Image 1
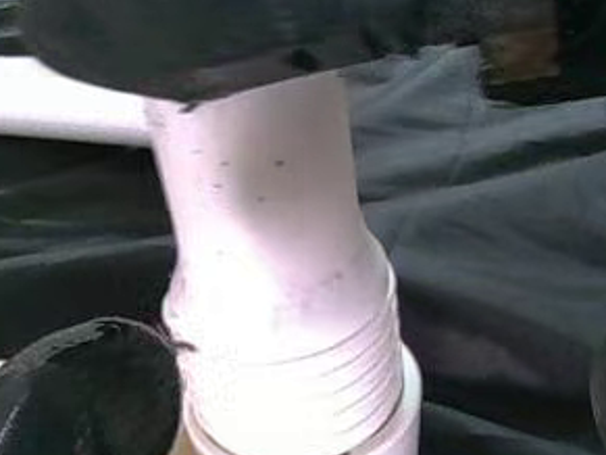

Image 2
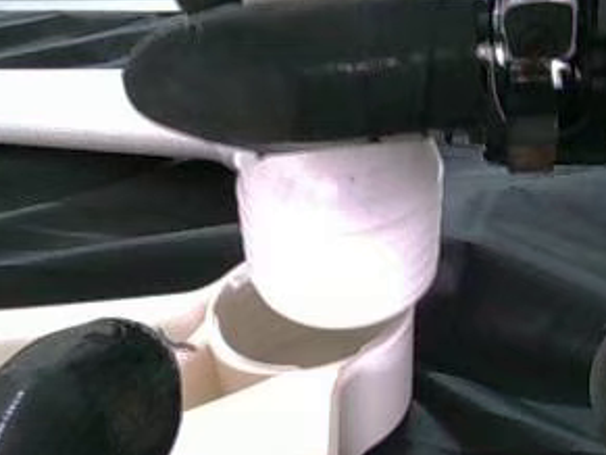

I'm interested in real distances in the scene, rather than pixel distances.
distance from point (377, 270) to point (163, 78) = 3 in.
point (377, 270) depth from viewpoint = 8 in.
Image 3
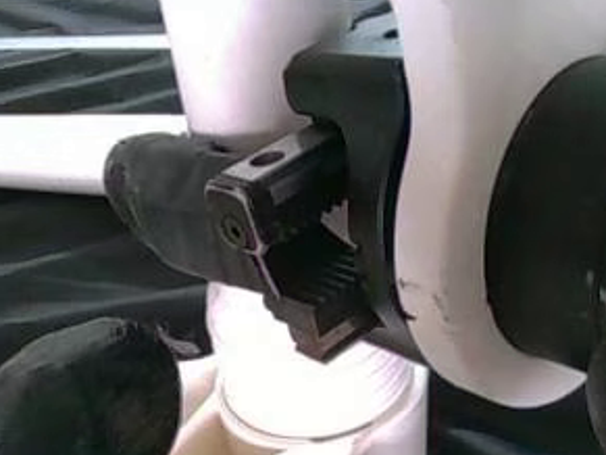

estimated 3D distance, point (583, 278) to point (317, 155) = 2 in.
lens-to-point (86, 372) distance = 3 in.
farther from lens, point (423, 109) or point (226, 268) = Point (226, 268).
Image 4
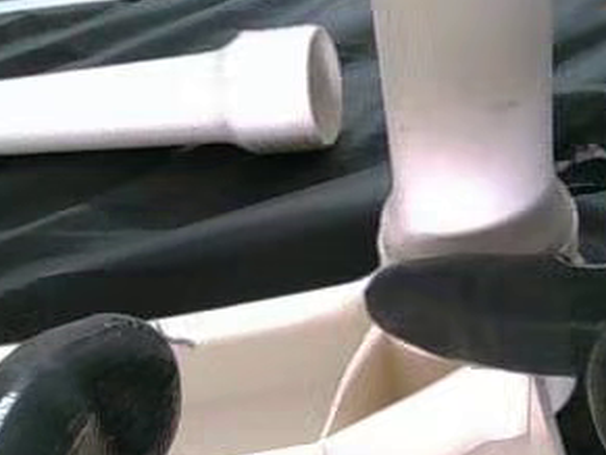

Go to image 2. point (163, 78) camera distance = 6 in.
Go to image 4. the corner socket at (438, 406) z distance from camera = 8 in.
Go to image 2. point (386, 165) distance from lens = 7 in.
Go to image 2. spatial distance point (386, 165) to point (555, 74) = 2 in.
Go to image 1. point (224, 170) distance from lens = 7 in.
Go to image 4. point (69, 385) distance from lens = 3 in.
